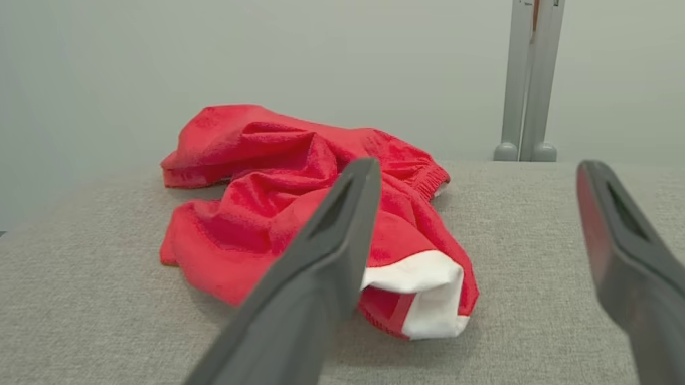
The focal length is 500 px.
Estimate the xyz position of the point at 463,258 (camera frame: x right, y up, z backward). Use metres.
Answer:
(0.067, -0.038, -0.274)

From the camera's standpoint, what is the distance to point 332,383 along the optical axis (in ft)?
0.875

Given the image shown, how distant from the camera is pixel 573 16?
26.25 inches

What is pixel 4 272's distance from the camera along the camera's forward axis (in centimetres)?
39.7

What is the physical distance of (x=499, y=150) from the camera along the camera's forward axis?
794 millimetres

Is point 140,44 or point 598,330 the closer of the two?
point 598,330

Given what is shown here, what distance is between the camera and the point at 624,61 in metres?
0.687

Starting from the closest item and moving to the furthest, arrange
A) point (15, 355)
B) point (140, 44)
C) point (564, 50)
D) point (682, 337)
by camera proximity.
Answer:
point (682, 337) → point (15, 355) → point (564, 50) → point (140, 44)

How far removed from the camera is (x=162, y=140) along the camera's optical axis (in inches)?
34.19

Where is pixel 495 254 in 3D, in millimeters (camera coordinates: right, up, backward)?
(105, -44, -332)

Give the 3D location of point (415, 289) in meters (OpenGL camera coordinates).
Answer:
(0.034, -0.045, -0.231)

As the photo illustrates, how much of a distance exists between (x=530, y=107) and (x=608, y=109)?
130 mm

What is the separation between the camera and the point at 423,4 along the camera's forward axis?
0.700 m

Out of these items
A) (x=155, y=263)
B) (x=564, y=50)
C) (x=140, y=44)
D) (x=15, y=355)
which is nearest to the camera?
(x=15, y=355)

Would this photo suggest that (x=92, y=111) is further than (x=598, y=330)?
Yes

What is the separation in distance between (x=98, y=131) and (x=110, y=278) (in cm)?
58.0

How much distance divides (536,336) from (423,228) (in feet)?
0.291

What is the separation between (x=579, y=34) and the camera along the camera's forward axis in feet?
2.227

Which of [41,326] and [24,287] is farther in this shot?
[24,287]

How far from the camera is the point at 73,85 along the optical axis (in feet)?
2.754

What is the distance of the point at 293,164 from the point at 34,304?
0.177 metres

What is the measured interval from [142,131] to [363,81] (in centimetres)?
36.1

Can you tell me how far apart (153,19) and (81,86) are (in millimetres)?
164
